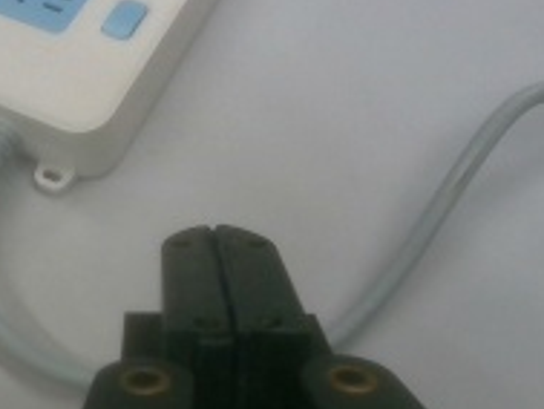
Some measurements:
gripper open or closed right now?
Closed, or very nearly

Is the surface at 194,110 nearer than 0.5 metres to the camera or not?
Yep

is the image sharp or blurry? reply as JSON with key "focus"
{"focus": "blurry"}

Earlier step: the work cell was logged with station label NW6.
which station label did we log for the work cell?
The logged station label was NW6.

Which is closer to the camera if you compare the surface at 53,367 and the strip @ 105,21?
The surface at 53,367

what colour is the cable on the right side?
The cable on the right is grey.

